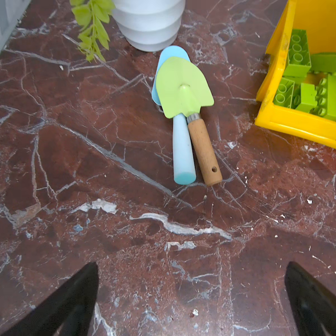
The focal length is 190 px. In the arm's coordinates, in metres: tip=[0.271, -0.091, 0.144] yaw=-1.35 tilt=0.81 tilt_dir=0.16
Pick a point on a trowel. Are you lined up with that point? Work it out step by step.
Trowel: pixel (184, 84)
Spot straight below the gripper: (182, 254)
Offset right in the image ≈ 0.001 m
Offset up in the image ≈ 0.204 m
Image right, in the arm's axes = (cos(yaw), sin(yaw)) = (cos(-1.35), sin(-1.35)) = (0.219, -0.976)
Image up, in the arm's axes = (-sin(yaw), cos(yaw)) = (0.976, 0.219)
Move = offset right × image right + offset up × image up = 0.001 × (0.219, -0.976) + 0.204 × (0.976, 0.219) = (0.199, 0.044) m
Target = tip + move = (0.271, -0.091) + (0.199, 0.044) = (0.470, -0.047) m
Distance to move = √(0.199² + 0.044²) = 0.204 m
Lined up (within 0.02 m)? 0.204 ≥ 0.02, so no
